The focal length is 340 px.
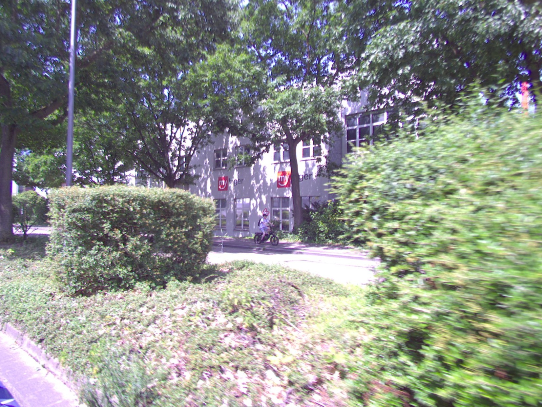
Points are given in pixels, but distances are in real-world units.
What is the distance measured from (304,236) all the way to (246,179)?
13374mm

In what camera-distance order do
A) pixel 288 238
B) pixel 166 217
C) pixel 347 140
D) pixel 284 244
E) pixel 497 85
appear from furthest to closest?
1. pixel 347 140
2. pixel 288 238
3. pixel 284 244
4. pixel 166 217
5. pixel 497 85

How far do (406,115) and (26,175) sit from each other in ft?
148

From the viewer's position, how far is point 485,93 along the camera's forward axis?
2.76m

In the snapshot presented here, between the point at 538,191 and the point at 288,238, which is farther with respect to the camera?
the point at 288,238

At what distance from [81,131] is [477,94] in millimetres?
28099

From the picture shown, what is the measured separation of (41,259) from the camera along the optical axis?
27.3 ft

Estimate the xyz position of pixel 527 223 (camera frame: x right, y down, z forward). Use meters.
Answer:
(1.08, 0.08, 1.50)

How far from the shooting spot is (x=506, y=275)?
10565 mm

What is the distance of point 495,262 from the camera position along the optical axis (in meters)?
12.3

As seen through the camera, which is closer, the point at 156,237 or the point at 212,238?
the point at 156,237

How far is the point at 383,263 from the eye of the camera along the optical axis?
1282cm

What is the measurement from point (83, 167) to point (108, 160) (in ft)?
16.6

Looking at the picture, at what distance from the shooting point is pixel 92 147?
1292 inches

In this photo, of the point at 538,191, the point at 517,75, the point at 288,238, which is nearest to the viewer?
the point at 538,191

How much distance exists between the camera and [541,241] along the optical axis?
129 centimetres

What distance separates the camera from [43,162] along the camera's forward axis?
2981cm

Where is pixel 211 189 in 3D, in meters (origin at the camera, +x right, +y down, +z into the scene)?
(-6.23, -1.42, 34.86)

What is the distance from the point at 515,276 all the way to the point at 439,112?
9539 millimetres

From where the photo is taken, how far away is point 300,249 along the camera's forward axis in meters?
16.5

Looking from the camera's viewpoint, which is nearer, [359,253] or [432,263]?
[432,263]

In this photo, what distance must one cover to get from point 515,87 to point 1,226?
14084 mm

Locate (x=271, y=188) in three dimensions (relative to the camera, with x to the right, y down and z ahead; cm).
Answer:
(5, -127, 3019)
